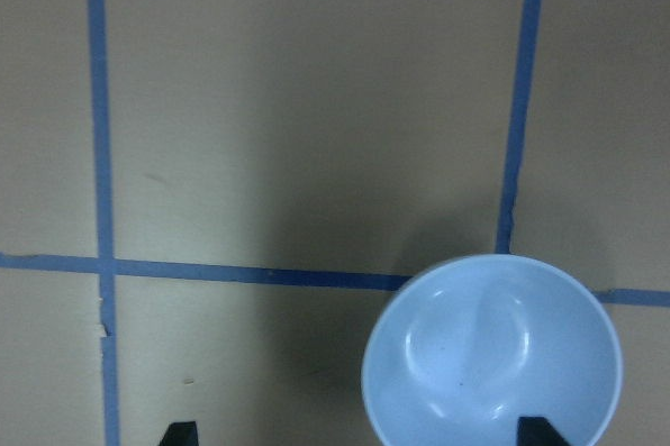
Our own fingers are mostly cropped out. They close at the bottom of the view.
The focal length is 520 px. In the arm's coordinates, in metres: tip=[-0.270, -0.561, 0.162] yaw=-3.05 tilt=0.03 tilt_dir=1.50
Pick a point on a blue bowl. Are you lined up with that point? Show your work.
Blue bowl: pixel (491, 339)
Going straight down, the gripper lands at: (336, 297)
Offset right in the image ~ 0.092 m
Offset up in the image ~ -0.025 m
Image right, in the arm's axes = (cos(yaw), sin(yaw)) = (cos(-3.05), sin(-3.05)) = (-0.996, -0.091)
Image up, in the arm's axes = (-sin(yaw), cos(yaw)) = (0.091, -0.996)
Move = offset right * image right + offset up * image up = 0.092 * (-0.996, -0.091) + (-0.025) * (0.091, -0.996) = (-0.094, 0.017) m
New position = tip + move = (-0.270, -0.561) + (-0.094, 0.017) = (-0.364, -0.544) m
Distance to move = sqrt((-0.094)**2 + 0.017**2) = 0.096 m
Lined up (within 0.02 m)? 0.096 >= 0.02, so no
